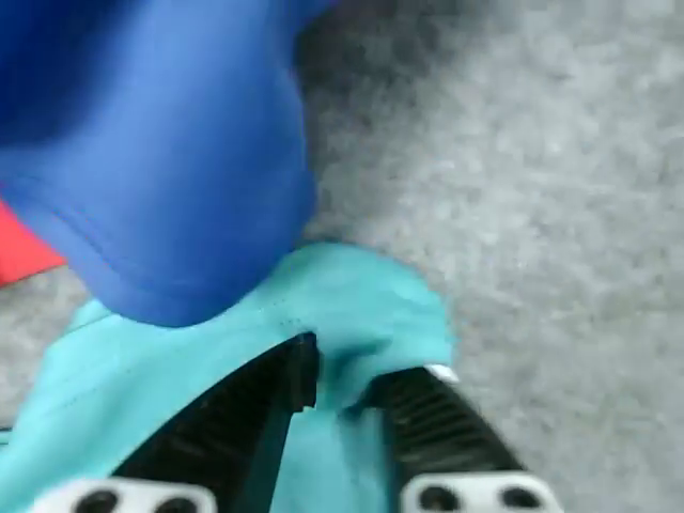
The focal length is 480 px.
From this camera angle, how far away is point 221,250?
0.085 m

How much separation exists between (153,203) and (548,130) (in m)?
0.079

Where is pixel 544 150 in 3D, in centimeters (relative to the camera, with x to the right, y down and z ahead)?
(4.5, -2.1, 10.3)

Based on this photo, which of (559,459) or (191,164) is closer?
(191,164)

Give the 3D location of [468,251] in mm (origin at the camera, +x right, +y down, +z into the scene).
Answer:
(33, 0, 115)

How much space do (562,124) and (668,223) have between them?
3.5 cm

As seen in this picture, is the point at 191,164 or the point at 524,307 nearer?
the point at 191,164

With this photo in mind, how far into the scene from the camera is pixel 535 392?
13.4 cm

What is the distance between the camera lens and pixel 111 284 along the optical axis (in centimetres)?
9.4

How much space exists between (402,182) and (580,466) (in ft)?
0.351

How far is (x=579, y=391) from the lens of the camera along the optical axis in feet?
0.435

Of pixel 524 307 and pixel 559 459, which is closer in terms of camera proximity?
pixel 524 307

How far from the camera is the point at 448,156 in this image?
10.5cm

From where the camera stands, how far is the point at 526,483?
0.073 meters

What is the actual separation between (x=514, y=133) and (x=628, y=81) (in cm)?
2.3

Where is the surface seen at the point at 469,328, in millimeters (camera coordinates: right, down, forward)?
(36, 20, 126)

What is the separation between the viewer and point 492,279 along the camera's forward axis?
11.8 centimetres

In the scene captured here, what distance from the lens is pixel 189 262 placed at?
0.085 metres

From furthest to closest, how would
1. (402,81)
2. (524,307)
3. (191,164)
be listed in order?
(524,307) > (402,81) > (191,164)

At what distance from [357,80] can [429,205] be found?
0.032 metres

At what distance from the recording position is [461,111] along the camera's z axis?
0.100 metres

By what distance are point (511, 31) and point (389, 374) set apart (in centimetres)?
7.4

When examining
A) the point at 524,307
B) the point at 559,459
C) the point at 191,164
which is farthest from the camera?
the point at 559,459
